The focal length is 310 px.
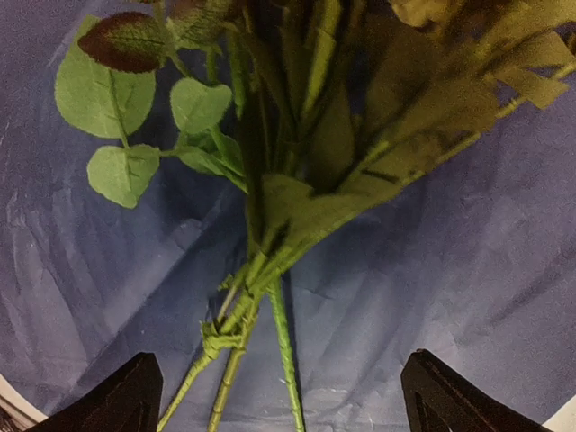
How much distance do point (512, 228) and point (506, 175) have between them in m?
0.03

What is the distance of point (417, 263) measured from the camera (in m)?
0.13

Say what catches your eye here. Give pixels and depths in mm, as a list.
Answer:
- stems (280, 318): 147 mm

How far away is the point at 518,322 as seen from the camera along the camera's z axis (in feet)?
0.43

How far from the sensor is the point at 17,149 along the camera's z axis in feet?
0.48

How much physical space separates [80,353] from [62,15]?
0.745 feet

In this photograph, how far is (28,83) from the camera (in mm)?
134

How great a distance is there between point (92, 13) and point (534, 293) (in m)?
0.28

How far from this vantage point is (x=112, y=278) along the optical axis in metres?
0.16

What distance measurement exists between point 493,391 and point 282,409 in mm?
137

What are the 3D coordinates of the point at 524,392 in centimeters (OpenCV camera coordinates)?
(16.6, 12.1, 14.3)

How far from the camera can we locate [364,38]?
100 millimetres

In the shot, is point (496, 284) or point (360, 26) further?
point (496, 284)

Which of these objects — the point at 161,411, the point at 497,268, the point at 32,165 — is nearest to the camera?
the point at 497,268

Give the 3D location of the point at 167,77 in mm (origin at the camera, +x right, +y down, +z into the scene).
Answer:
(-51, -62, 123)

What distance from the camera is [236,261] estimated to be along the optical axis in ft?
0.47

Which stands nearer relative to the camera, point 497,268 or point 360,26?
point 360,26

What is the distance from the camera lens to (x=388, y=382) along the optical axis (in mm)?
151
